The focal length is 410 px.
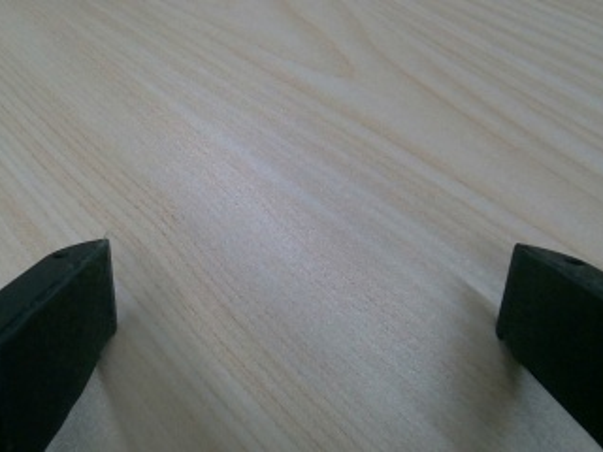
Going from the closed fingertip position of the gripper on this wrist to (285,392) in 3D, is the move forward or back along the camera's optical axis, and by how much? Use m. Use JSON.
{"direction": "back", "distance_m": 0.021}

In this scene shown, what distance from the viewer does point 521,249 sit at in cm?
7.9

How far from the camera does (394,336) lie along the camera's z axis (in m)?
0.100

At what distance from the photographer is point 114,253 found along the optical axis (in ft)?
0.338

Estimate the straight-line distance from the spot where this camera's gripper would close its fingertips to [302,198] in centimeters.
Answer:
1.4

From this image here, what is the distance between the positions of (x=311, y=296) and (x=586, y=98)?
0.114 metres

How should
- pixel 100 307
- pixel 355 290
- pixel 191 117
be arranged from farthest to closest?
1. pixel 191 117
2. pixel 355 290
3. pixel 100 307

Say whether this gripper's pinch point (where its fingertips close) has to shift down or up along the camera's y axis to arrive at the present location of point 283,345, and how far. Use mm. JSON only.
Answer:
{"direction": "down", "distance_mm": 22}

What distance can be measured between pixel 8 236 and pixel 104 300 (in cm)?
4.9

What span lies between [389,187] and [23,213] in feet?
0.336

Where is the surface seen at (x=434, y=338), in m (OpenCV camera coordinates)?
(0.031, 0.027, 0.100)

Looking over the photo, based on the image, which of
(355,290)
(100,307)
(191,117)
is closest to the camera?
(100,307)

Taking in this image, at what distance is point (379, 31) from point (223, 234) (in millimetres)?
97

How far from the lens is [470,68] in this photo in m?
0.144

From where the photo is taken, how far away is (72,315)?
6.6 cm

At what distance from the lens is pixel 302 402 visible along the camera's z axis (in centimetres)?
9.1

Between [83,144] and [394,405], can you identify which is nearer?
[394,405]

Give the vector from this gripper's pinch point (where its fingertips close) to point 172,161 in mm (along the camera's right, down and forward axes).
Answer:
(-37, -26, 5)

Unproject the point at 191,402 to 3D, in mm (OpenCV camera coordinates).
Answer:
(-25, 39, 89)

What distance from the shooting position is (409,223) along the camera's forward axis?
11.4cm

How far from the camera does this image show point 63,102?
4.93 inches

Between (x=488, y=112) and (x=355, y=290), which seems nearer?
(x=355, y=290)

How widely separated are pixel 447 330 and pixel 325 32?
109 mm

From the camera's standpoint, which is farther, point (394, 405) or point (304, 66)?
point (304, 66)

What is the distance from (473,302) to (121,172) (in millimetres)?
101

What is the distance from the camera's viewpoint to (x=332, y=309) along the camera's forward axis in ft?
0.332

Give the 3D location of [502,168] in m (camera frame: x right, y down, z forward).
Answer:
(0.058, -0.017, 0.125)
